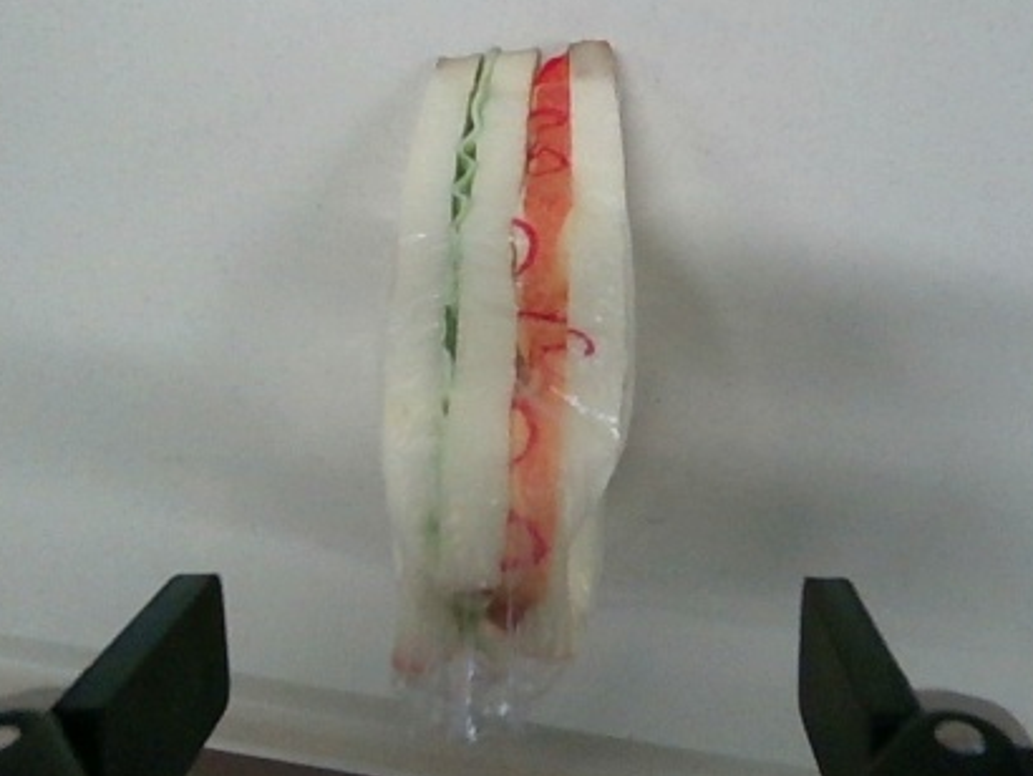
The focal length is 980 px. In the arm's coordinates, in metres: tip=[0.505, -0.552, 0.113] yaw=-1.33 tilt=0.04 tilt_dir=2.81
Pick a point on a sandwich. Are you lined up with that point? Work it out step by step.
Sandwich: pixel (507, 416)
Going straight down, the gripper lands at: (532, 528)
Error right in the picture ≈ -0.005 m
Error up in the picture ≈ 0.019 m
Picture right, in the arm's axes = (cos(yaw), sin(yaw)) = (cos(-1.33), sin(-1.33)) = (0.238, -0.971)
Picture up, in the arm's axes = (-sin(yaw), cos(yaw)) = (0.971, 0.238)
Move = error right × picture right + error up × picture up = -0.005 × (0.238, -0.971) + 0.019 × (0.971, 0.238) = (0.017, 0.009) m
Target = tip + move = (0.505, -0.552) + (0.017, 0.009) = (0.522, -0.543) m
Length of the move = √(0.017² + 0.009²) = 0.019 m
Lined up (within 0.02 m)? 0.019 < 0.02, so yes
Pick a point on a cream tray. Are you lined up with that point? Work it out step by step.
Cream tray: pixel (84, 117)
Going straight down, the gripper lands at: (532, 528)
Error right in the picture ≈ -0.124 m
Error up in the picture ≈ 0.076 m
Picture right, in the arm's axes = (cos(yaw), sin(yaw)) = (cos(-1.33), sin(-1.33)) = (0.238, -0.971)
Picture up, in the arm's axes = (-sin(yaw), cos(yaw)) = (0.971, 0.238)
Move = error right × picture right + error up × picture up = -0.124 × (0.238, -0.971) + 0.076 × (0.971, 0.238) = (0.044, 0.138) m
Target = tip + move = (0.505, -0.552) + (0.044, 0.138) = (0.549, -0.414) m
Length of the move = √(0.044² + 0.138²) = 0.145 m
Lined up (within 0.02 m)? 0.145 ≥ 0.02, so no
